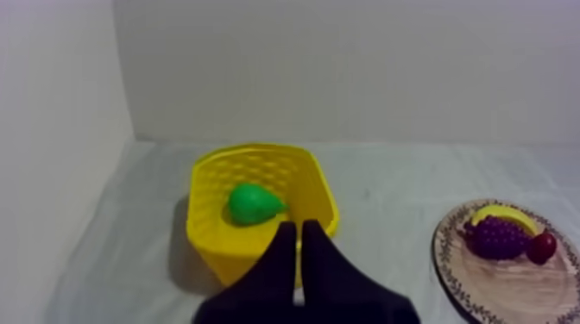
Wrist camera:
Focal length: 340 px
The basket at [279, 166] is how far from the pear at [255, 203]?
Roughly 8.0 cm in a straight line.
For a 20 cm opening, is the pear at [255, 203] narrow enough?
yes
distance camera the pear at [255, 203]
Somewhere near 53.4 cm.
